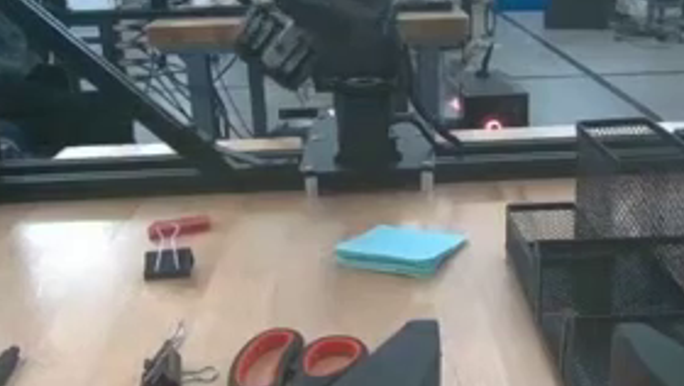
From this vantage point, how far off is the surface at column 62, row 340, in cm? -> approx. 50.3cm
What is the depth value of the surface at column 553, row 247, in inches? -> approx. 19.9in
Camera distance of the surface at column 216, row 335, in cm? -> approx. 49.0cm
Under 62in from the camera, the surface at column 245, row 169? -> yes
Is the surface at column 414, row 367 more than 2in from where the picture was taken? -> yes
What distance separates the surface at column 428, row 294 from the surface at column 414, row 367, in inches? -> approx. 17.3in
